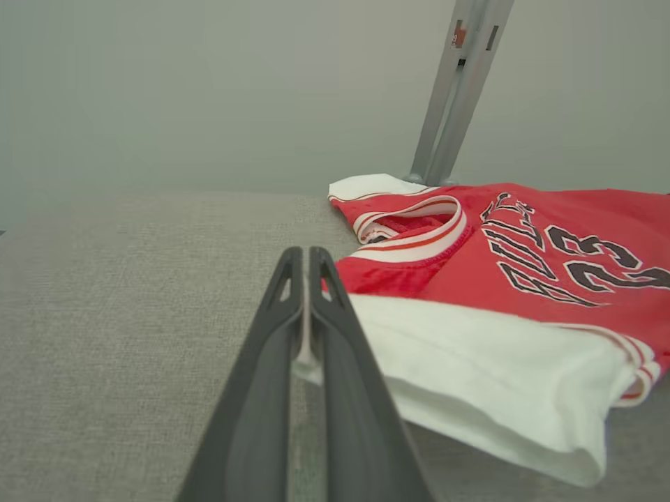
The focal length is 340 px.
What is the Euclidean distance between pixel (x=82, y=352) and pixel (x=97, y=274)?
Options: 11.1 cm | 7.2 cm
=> 7.2 cm
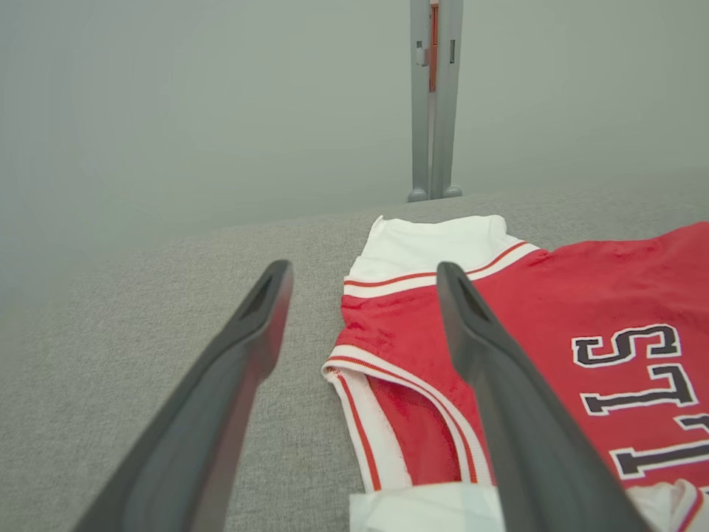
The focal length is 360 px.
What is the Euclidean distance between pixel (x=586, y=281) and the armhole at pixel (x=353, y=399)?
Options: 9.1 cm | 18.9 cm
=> 18.9 cm
